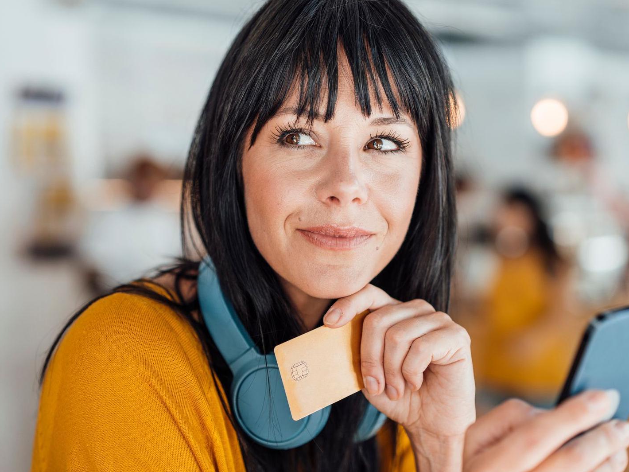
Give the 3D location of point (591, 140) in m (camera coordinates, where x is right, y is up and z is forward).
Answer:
(2.83, 0.98, 7.10)

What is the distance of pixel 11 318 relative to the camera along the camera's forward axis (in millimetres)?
3362

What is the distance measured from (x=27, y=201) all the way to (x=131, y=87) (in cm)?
318

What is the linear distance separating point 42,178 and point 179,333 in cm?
272

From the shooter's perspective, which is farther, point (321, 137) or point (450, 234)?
point (450, 234)

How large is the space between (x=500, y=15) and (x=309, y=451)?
603 cm

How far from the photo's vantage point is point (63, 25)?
11.3ft

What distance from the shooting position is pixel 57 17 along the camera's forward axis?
3425mm

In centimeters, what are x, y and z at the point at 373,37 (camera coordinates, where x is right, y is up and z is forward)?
(8, 27, 96)

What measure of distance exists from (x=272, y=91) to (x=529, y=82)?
712 centimetres

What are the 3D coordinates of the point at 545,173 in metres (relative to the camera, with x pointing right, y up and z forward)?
(2.66, 0.71, 7.98)

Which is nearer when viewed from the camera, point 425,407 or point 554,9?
point 425,407

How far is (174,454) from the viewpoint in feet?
3.03

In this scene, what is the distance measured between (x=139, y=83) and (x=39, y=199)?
318 centimetres

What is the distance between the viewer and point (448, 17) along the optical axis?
5.92 meters

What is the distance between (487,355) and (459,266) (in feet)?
7.48

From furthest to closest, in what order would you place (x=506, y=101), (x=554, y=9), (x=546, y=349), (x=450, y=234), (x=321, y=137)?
(x=506, y=101), (x=554, y=9), (x=546, y=349), (x=450, y=234), (x=321, y=137)

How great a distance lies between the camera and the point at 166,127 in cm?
654

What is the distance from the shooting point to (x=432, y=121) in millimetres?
1040

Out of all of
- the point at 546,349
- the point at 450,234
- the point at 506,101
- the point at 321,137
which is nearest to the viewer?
the point at 321,137

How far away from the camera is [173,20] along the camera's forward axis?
633 cm

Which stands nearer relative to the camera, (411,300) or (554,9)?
(411,300)

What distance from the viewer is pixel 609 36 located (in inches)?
282
